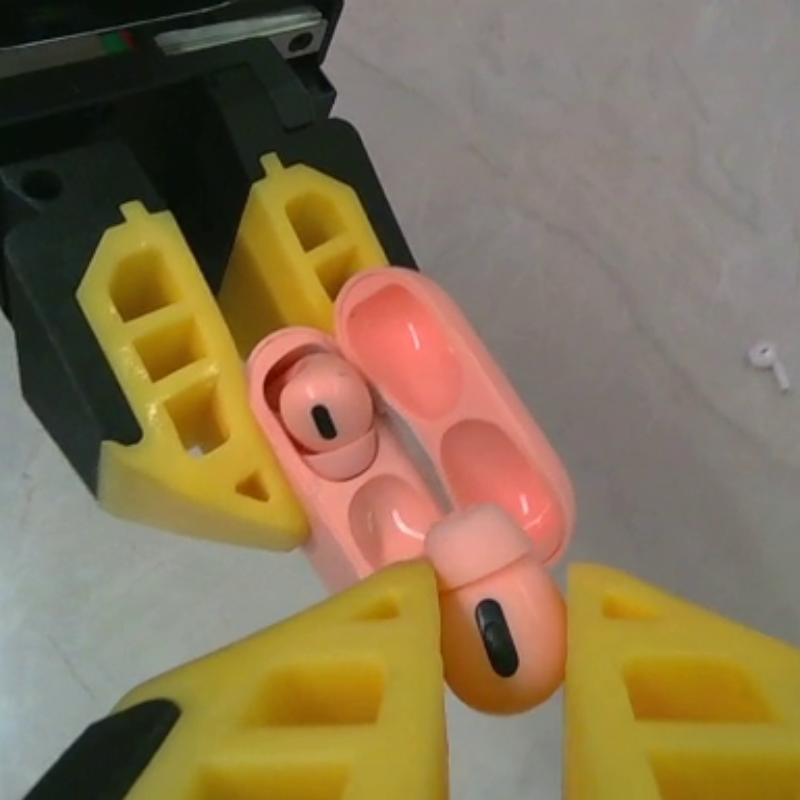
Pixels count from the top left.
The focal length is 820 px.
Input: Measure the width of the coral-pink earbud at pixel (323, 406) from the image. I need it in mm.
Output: It measures about 15 millimetres.
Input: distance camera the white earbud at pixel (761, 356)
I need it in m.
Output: Estimated at 0.481 metres.
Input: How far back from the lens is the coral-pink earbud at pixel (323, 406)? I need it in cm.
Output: The camera is 13.4 centimetres from the coral-pink earbud at pixel (323, 406).
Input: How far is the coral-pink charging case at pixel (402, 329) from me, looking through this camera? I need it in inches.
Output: Around 5.8 inches.
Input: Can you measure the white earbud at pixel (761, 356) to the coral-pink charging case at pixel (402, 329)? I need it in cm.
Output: Around 37.9 centimetres.
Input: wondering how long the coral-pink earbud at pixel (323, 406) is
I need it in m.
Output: Around 0.021 metres, longest side.
